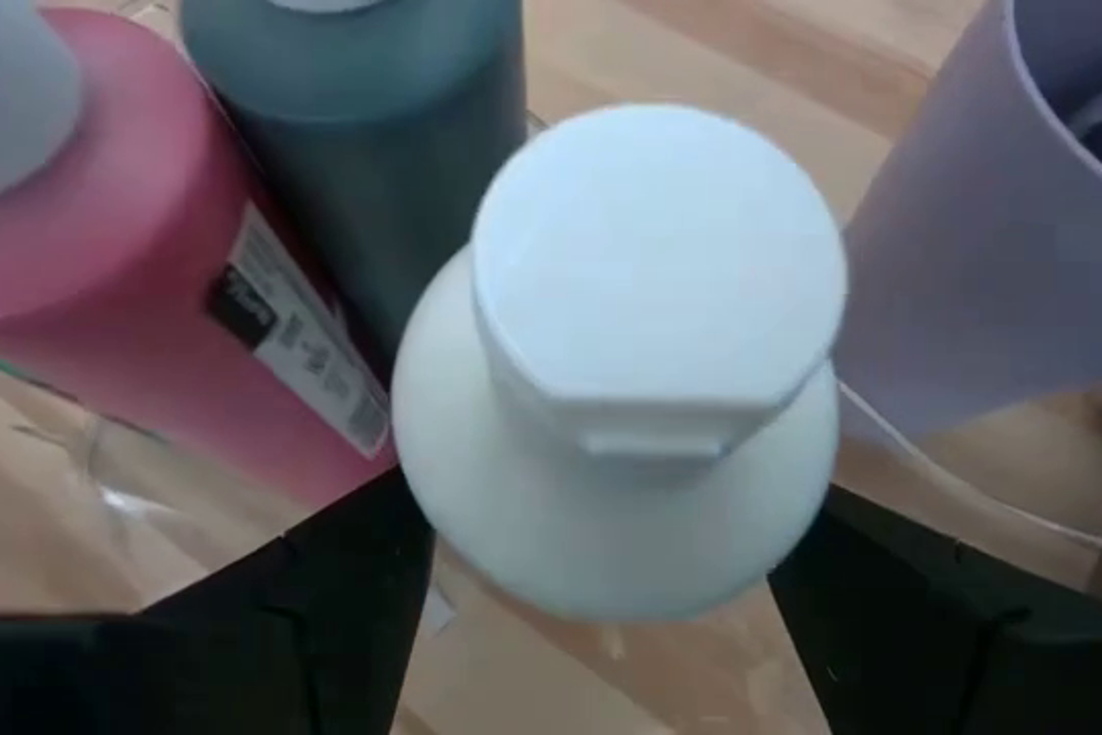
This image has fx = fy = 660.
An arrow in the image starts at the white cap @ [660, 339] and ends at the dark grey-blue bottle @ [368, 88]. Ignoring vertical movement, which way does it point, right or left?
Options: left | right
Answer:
left
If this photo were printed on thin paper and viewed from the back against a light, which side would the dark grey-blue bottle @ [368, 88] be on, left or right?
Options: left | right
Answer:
right
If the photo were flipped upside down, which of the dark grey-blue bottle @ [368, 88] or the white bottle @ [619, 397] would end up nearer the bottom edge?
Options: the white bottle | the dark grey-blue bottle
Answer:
the dark grey-blue bottle
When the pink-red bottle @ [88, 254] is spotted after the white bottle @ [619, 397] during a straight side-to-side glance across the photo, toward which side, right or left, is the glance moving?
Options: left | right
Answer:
left
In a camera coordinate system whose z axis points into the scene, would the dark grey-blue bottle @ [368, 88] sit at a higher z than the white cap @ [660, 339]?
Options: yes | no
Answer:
yes
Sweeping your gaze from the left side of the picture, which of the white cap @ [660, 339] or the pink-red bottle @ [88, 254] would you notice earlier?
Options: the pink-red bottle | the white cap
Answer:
the pink-red bottle
